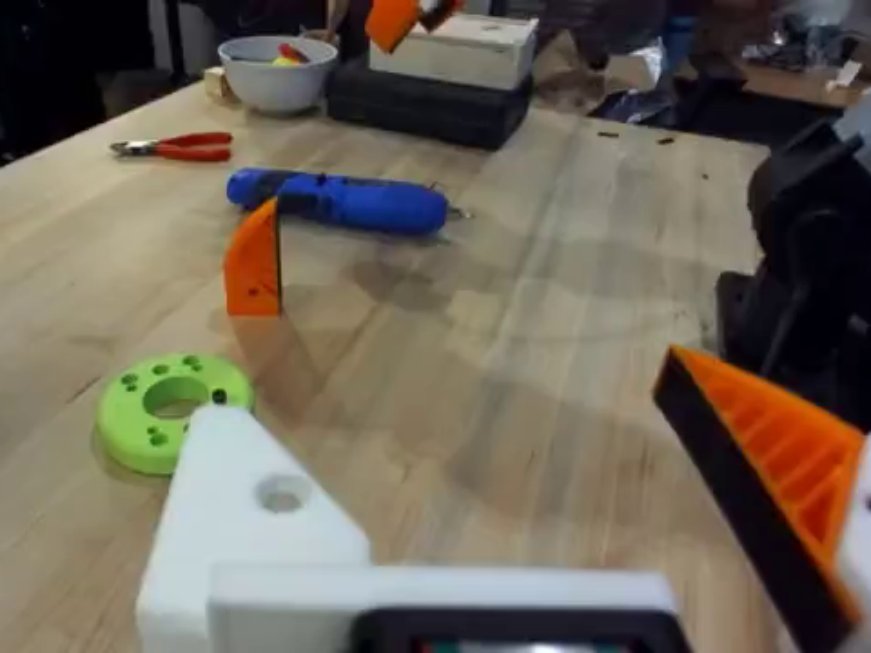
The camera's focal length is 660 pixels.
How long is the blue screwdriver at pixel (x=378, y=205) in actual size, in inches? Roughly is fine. 8 in
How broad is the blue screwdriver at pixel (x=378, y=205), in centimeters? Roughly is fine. 4 cm
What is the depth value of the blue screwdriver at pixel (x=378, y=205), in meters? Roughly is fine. 0.58 m
